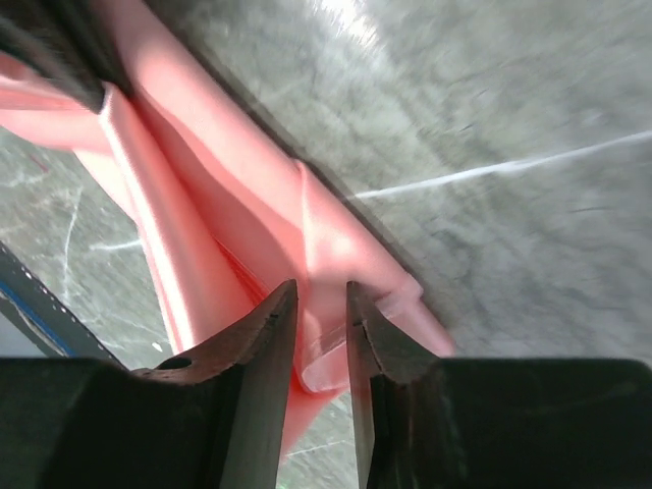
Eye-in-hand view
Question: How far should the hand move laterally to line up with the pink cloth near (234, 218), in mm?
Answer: The left/right gap between the gripper fingers and the pink cloth near (234, 218) measures 35 mm left.

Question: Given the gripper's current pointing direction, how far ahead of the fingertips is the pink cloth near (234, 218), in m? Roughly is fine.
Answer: To be level with the pink cloth near (234, 218), the gripper must still advance 0.03 m.

